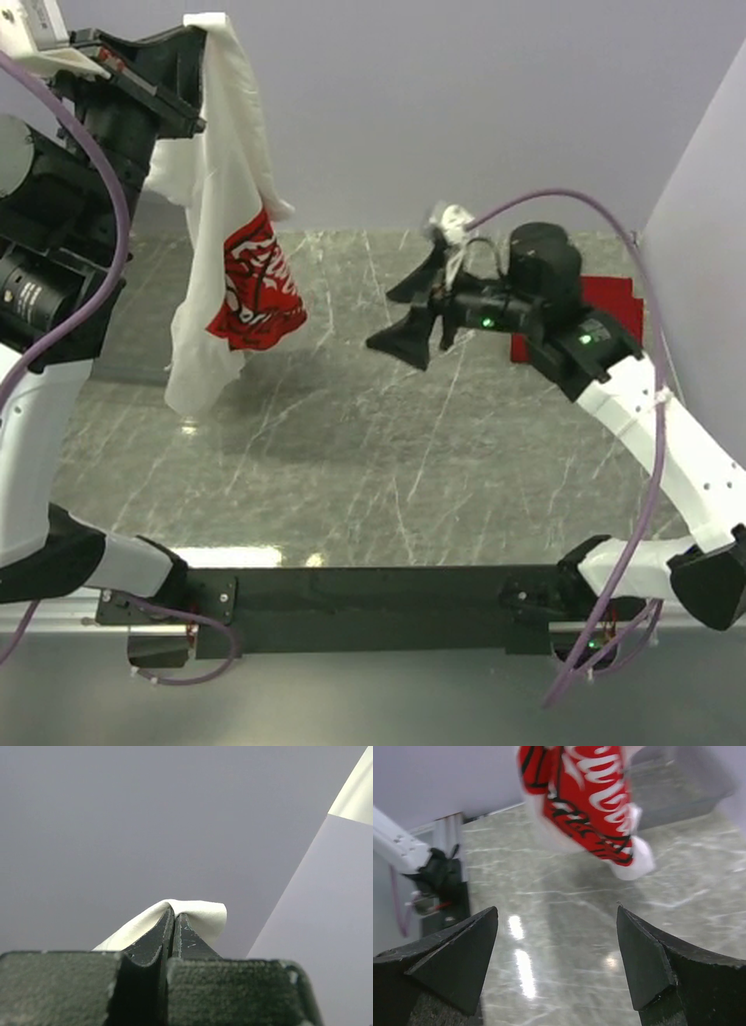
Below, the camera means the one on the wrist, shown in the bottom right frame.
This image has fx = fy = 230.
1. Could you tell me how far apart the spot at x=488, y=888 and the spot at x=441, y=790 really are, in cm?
Somewhere around 34.1cm.
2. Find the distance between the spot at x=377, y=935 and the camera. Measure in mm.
Approximately 550mm.
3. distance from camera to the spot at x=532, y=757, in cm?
It's about 24.6cm away.
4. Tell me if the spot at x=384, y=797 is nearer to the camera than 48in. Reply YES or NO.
YES
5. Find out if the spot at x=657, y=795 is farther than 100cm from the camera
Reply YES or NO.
NO
